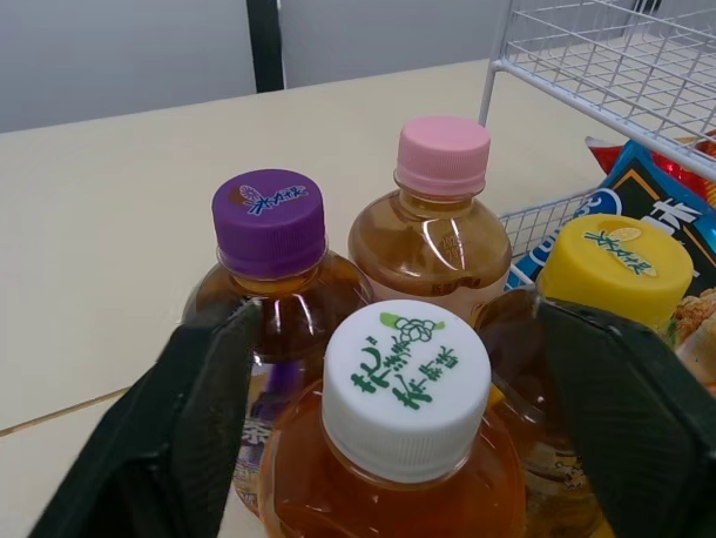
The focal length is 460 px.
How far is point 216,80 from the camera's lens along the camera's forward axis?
67.4 cm

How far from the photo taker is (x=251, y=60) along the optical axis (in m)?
0.683

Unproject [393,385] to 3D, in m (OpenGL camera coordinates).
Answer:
(0.006, -0.019, -0.073)

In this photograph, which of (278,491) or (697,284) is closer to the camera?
(278,491)

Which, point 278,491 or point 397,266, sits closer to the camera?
point 278,491

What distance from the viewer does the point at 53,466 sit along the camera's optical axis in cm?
22.3

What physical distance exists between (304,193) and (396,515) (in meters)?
0.078

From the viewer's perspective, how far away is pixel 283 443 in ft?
0.333

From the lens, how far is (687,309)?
0.192 metres

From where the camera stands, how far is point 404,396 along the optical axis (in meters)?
0.072

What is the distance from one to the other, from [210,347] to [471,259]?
105 mm

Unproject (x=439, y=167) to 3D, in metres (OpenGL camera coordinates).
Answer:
(0.025, 0.031, -0.144)

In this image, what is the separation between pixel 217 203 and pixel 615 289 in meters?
0.093

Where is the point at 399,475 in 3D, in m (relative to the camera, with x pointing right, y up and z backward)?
(0.007, -0.034, -0.075)

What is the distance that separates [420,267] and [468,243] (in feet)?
0.061

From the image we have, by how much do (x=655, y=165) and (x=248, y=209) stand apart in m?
0.226

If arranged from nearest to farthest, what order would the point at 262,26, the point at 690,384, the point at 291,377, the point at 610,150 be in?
1. the point at 690,384
2. the point at 291,377
3. the point at 610,150
4. the point at 262,26

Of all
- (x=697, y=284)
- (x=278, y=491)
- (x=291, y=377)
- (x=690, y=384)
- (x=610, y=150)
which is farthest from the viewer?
(x=610, y=150)

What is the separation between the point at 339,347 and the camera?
7.9 cm

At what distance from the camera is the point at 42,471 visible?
221mm

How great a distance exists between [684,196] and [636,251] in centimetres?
14.5

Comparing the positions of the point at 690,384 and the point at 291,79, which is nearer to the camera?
the point at 690,384

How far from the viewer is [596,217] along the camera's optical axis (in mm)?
113
